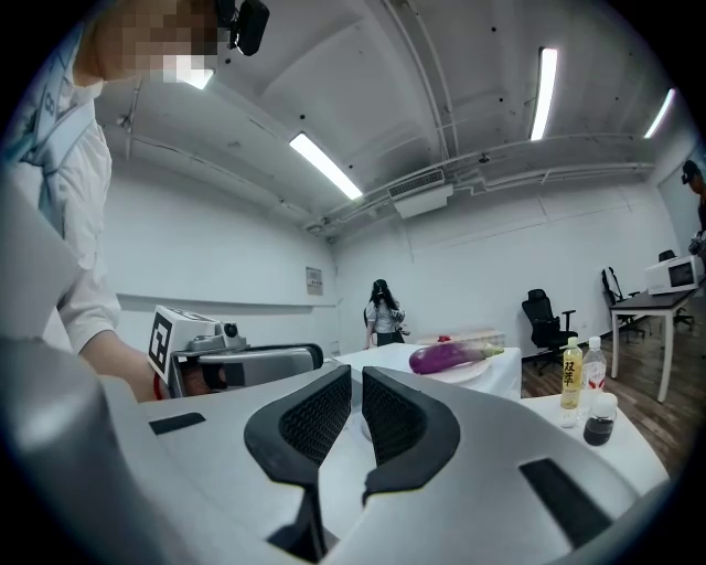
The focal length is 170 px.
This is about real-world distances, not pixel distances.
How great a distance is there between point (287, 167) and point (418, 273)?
278.8 centimetres

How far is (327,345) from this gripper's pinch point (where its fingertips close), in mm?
3357

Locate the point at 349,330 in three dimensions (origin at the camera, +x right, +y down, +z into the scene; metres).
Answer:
(-0.100, 1.020, 3.485)

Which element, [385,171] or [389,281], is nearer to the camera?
[385,171]

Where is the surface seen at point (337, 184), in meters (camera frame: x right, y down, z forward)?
(-0.220, -1.286, 1.999)

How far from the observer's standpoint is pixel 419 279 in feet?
9.563

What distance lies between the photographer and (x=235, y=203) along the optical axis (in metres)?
2.078

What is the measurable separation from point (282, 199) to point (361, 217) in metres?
1.849

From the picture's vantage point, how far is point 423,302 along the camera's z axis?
2.841m

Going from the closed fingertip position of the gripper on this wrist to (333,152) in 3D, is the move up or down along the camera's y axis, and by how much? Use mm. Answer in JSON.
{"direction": "up", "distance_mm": 1930}

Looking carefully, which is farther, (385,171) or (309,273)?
(309,273)

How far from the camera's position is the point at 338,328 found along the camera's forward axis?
3.591m

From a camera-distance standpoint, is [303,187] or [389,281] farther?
[389,281]

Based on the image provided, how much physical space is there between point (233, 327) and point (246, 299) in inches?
91.42

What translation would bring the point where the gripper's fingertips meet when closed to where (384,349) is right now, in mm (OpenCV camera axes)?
(116, 183, 459)

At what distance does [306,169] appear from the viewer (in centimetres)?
219.1

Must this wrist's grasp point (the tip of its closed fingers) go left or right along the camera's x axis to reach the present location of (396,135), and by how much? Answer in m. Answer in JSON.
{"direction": "right", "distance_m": 0.602}

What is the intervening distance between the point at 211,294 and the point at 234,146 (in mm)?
1908

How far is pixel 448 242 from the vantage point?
8.888ft

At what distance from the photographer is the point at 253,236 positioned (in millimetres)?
2290

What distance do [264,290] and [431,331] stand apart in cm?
283.0

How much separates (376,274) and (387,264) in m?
0.300

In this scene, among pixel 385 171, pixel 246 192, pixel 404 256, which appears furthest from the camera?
pixel 404 256

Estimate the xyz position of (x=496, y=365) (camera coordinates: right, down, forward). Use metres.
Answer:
(0.258, 0.150, 0.228)

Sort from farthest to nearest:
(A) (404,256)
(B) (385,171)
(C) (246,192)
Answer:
1. (A) (404,256)
2. (B) (385,171)
3. (C) (246,192)

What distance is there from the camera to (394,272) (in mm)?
3164

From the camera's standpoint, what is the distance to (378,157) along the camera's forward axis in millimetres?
2210
